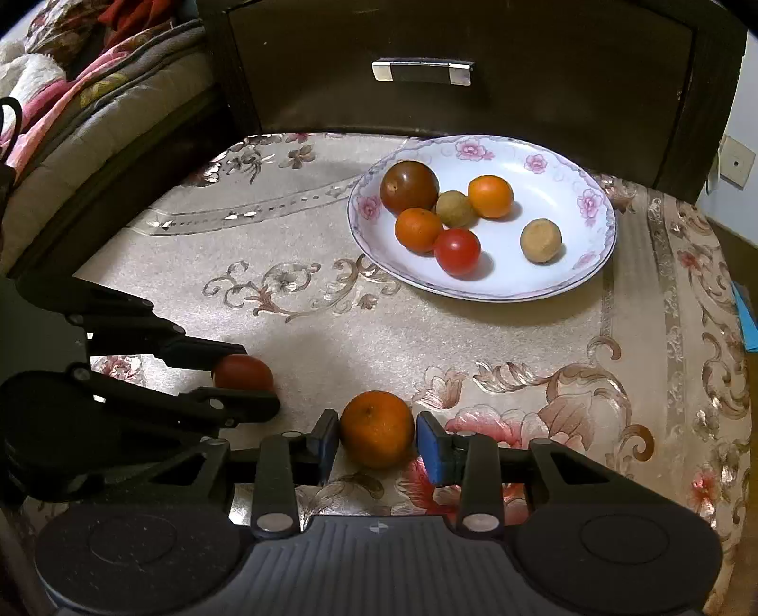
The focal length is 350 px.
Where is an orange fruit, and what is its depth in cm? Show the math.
Position in the image: (376, 427)
Edges: (376, 390), (379, 470)
Size in the image = √((379 - 376)² + (470 - 390)²) = 80 px
Actual size ≈ 3.3 cm
Distance = focal length · actual size / size in the image = 350 · 3.3 / 80 = 14.4 cm
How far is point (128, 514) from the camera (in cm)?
4.8
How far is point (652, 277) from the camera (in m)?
0.19
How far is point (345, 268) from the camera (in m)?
0.24
